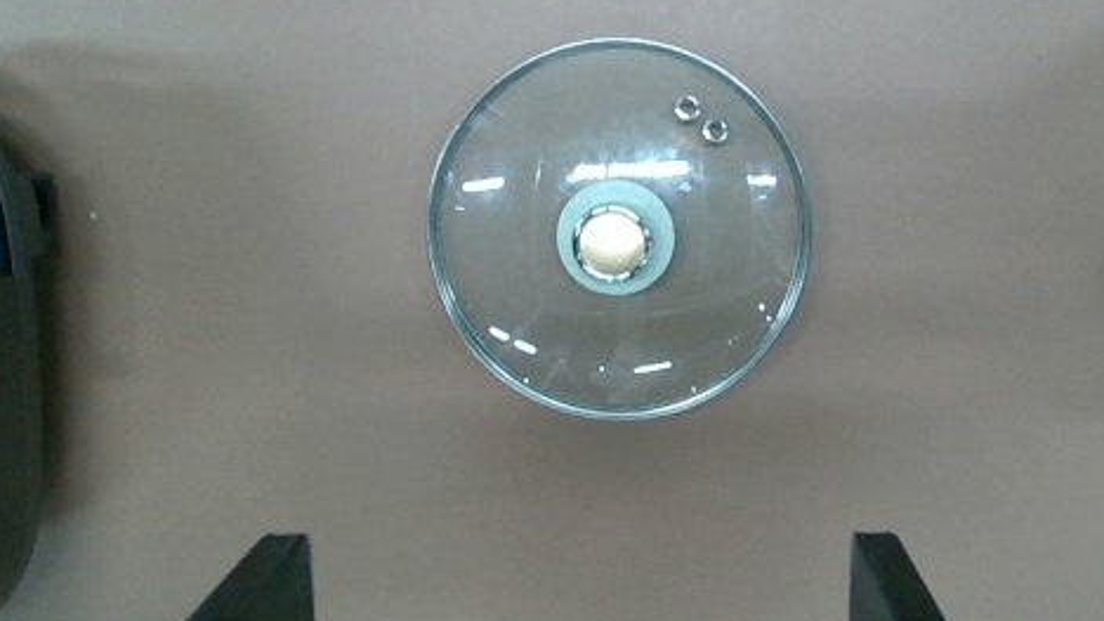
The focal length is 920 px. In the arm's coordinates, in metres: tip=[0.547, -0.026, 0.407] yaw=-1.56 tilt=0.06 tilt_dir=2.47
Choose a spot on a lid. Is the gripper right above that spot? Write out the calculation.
Lid: at (619, 227)
Going straight down, the gripper lands at: (651, 225)
Error right in the picture ≈ -0.019 m
Error up in the picture ≈ 0.001 m
Picture right, in the arm's axes = (cos(yaw), sin(yaw)) = (cos(-1.56), sin(-1.56)) = (0.011, -1.000)
Picture up, in the arm's axes = (-sin(yaw), cos(yaw)) = (1.000, 0.011)
Move = error right × picture right + error up × picture up = -0.019 × (0.011, -1.000) + 0.001 × (1.000, 0.011) = (0.001, 0.019) m
New position = tip + move = (0.547, -0.026) + (0.001, 0.019) = (0.548, -0.007) m
Distance to move = √(0.001² + 0.019²) = 0.019 m
Lined up (within 0.02 m)? 0.019 < 0.02, so yes
